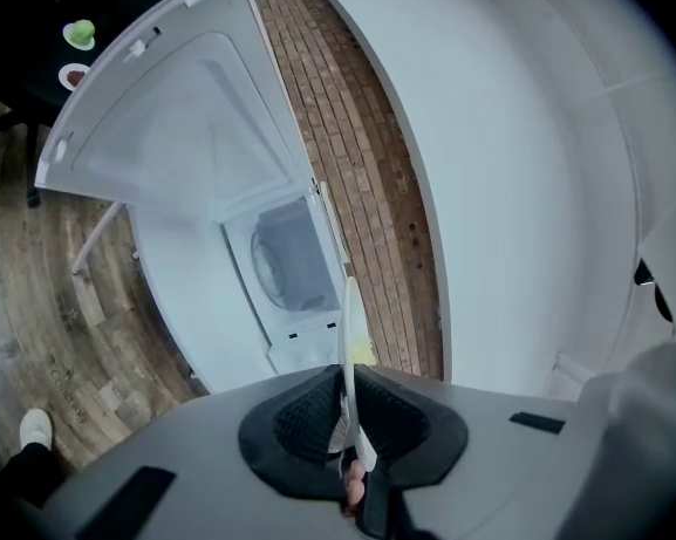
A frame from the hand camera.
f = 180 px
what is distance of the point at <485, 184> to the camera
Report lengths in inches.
around 24.2 inches
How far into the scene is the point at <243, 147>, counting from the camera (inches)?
around 7.4 inches
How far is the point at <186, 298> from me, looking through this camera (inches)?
around 9.6 inches
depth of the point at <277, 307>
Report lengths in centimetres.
around 45.9 centimetres
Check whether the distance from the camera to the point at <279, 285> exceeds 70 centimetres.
no
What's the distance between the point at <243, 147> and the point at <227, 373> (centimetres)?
around 36.8 centimetres
